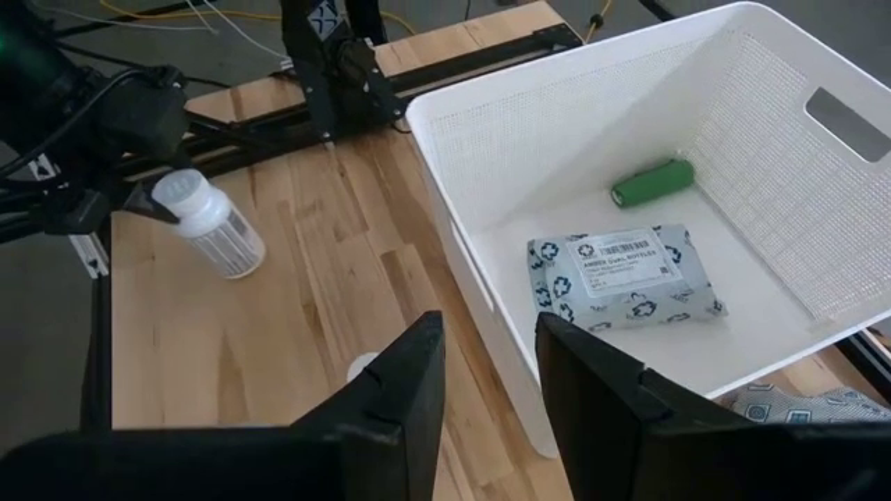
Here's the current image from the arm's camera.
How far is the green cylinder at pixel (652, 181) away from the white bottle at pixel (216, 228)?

0.510 meters

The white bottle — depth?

0.475 meters

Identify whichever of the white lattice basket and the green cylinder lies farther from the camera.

the green cylinder

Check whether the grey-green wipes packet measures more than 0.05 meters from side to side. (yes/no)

yes

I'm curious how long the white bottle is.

0.141 meters

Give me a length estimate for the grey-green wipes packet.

0.177 meters

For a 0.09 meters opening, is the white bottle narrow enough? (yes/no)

yes

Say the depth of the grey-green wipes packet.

0.469 meters

